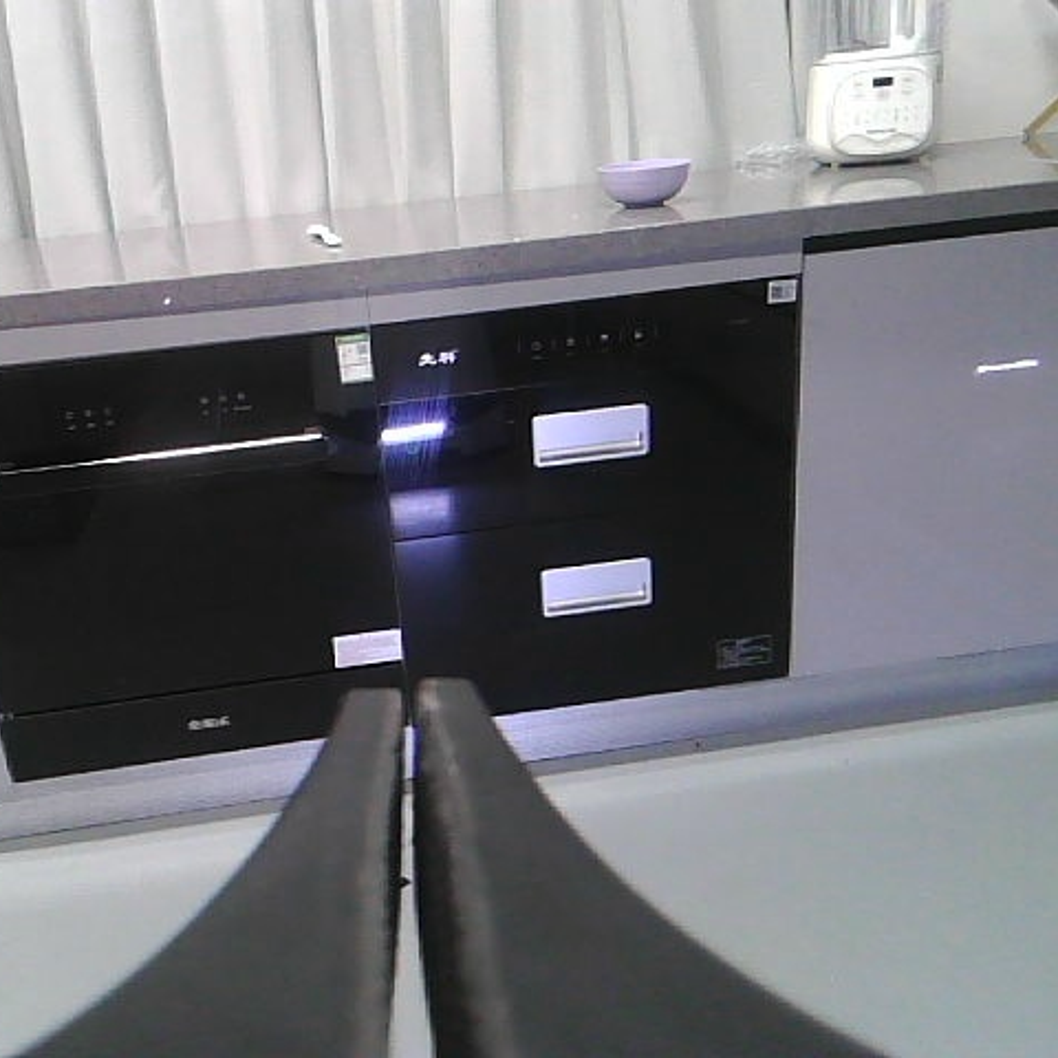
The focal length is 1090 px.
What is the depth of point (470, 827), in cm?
8.6
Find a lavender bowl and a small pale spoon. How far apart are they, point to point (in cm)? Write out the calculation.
Lavender bowl: pixel (642, 181), depth ≈ 155.3 cm
Small pale spoon: pixel (322, 234), depth ≈ 158.9 cm
Gap across the image ≈ 46.1 cm
Depth gap = 158.9 − 155.3 = 3.6 cm
Distance = √(gap across the image² + depth gap²) = √(46.1² + 3.6²) = 46.2 cm
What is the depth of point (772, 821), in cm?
154.1
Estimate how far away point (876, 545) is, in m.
1.633
